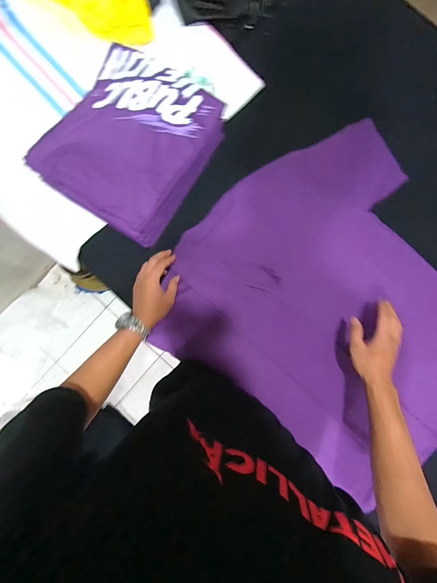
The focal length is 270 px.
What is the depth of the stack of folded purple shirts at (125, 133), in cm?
58.0
